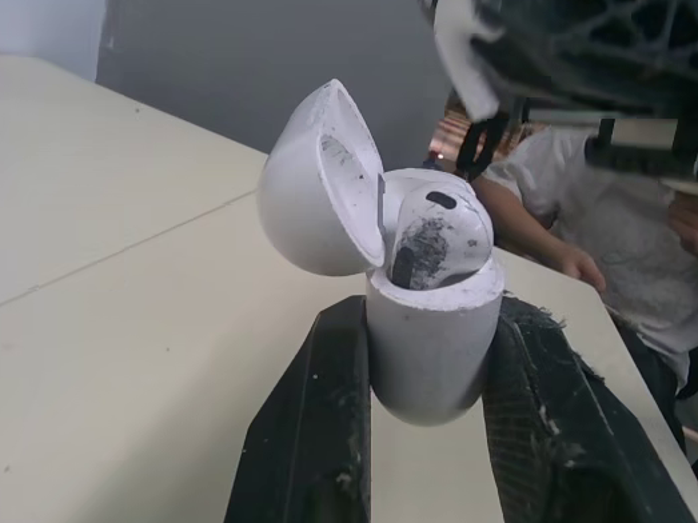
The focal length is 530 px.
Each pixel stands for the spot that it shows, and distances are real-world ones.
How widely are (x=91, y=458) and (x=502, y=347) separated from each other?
0.18 m

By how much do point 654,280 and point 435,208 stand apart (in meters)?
0.98

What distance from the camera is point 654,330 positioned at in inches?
35.15

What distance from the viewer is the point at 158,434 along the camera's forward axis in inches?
8.65

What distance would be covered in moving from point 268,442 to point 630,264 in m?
0.98

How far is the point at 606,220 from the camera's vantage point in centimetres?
89.5

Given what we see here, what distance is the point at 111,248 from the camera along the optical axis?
1.100 feet

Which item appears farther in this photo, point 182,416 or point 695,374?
point 695,374

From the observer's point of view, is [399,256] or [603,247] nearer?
[399,256]

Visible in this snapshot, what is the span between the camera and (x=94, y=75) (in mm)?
790

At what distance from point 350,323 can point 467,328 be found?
0.02 metres

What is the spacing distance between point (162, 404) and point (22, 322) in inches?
3.19

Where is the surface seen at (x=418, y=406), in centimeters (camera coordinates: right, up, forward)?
(1.1, -2.2, 8.0)

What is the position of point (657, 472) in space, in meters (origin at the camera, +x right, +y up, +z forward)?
(0.035, -0.024, 0.057)

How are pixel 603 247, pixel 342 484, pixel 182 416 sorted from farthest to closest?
pixel 603 247
pixel 182 416
pixel 342 484

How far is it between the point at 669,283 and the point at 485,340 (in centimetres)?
97.8

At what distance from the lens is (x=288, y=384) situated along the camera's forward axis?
2.69 inches

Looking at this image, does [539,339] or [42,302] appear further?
[42,302]

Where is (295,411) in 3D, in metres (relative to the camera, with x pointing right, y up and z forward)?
(-0.007, -0.018, 0.065)

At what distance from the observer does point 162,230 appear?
379 mm

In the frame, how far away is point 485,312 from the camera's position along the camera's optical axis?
0.07 meters

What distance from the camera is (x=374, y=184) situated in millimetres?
77

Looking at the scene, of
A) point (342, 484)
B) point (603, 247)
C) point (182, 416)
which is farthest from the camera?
point (603, 247)
